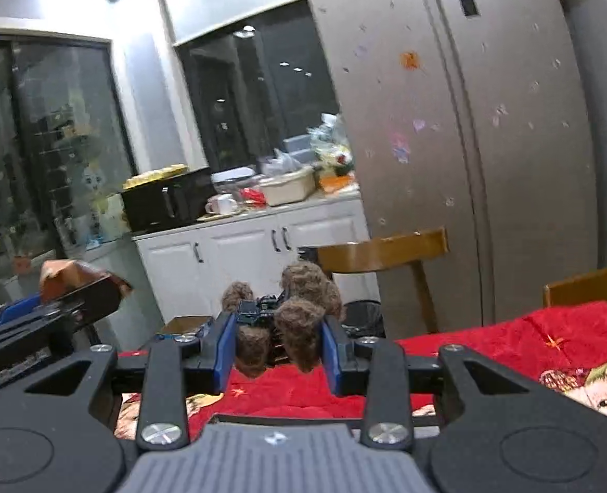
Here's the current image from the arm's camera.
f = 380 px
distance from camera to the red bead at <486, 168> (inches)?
red bead not found

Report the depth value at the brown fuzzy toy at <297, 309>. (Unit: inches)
5.4 inches

